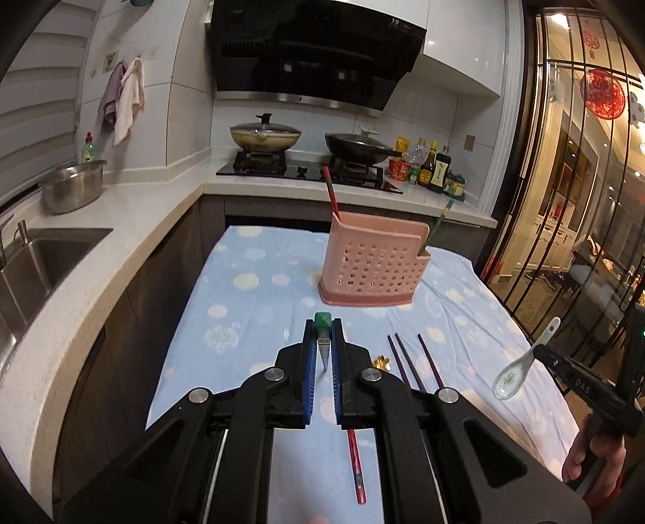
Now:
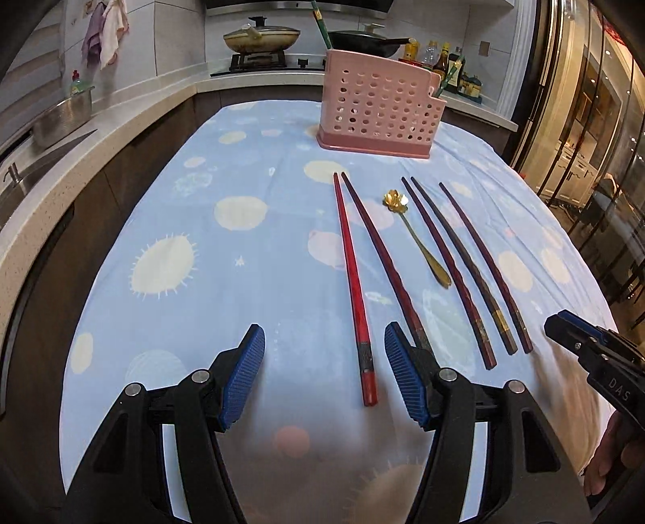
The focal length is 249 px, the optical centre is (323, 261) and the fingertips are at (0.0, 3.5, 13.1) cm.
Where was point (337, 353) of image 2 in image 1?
[342, 478]
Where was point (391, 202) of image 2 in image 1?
[379, 367]
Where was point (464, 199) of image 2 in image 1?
[436, 346]
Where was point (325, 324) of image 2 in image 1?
[334, 462]
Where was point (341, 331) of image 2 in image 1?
[344, 466]
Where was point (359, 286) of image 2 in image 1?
[355, 440]
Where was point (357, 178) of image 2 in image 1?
[353, 339]
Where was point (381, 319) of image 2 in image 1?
[368, 456]
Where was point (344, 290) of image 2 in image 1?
[345, 443]
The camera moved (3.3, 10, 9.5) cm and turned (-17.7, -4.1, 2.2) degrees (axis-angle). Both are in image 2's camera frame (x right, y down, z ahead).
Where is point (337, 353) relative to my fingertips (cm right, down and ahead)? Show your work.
Same point in image 1: (342, 478)
Lens distortion: too large to triangulate
Depth by eye: about 14.3 cm
Right of the camera: about 0.9 cm
Down from the camera: about 5.6 cm
Offset = (right, down, depth) - fingertips = (0.9, 5.6, 14.3) - (0.0, 3.5, 13.1) = (0.9, 2.1, 1.2) cm
Would closing now pinch that exact spot? no
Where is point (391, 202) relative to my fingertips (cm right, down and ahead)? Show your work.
Same point in image 1: (379, 367)
Lens distortion: too large to triangulate
Depth by eye: about 24.1 cm
Right of the camera: about 6.9 cm
Down from the camera: about -6.1 cm
Offset = (right, down, depth) - fingertips = (6.9, -6.1, 24.1) - (0.0, 3.5, 13.1) = (6.9, -9.6, 11.0) cm
Would closing now pinch that exact spot? no
